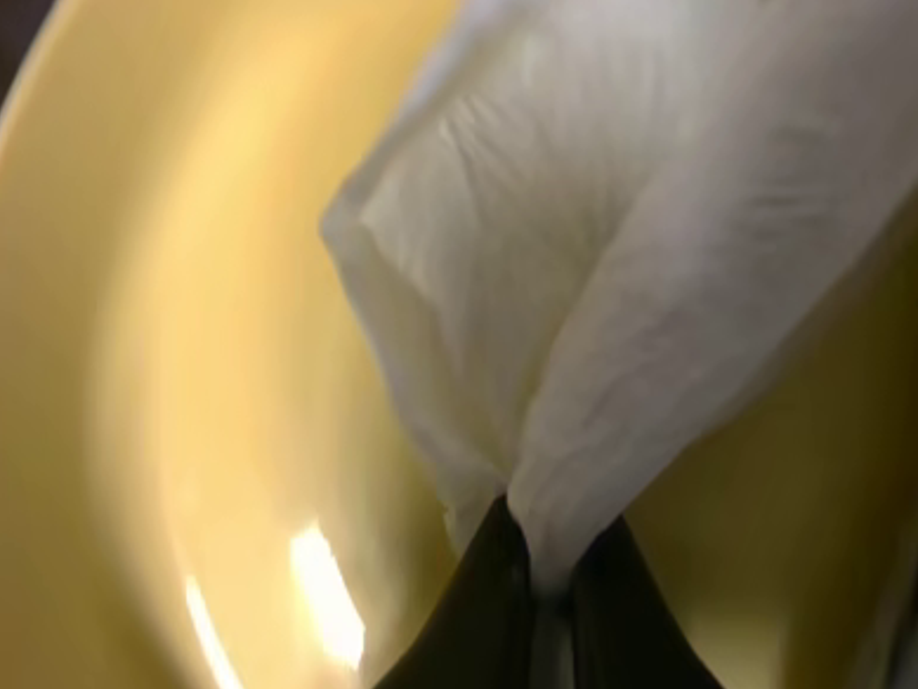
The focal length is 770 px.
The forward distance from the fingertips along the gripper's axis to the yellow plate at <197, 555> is 0.5 cm.
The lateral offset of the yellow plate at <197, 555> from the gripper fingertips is 4.6 cm left.
